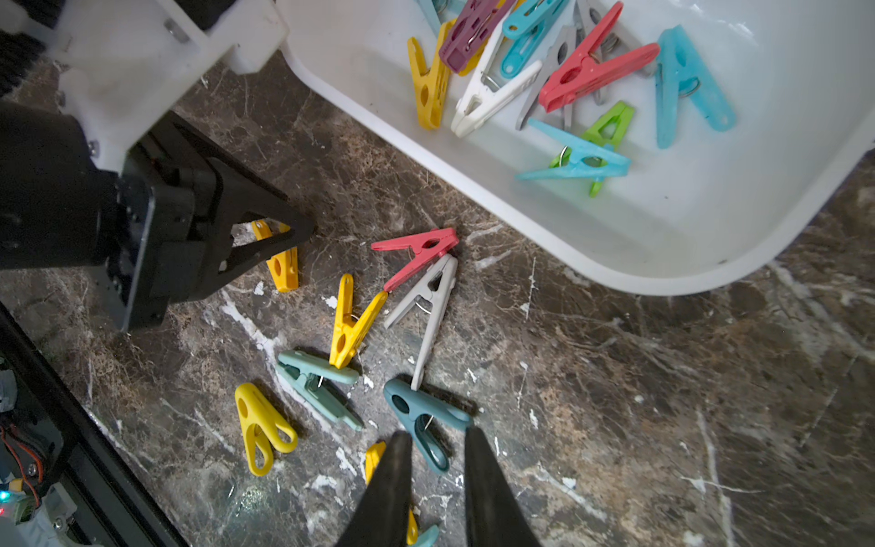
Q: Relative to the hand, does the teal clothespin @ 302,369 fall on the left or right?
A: Left
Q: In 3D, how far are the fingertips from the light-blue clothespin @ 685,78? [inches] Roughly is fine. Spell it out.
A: Eight inches
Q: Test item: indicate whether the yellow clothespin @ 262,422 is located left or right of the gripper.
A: Left
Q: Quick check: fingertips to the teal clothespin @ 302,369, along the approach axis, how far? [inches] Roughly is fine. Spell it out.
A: Four inches
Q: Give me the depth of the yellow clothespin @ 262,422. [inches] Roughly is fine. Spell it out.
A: Eight inches
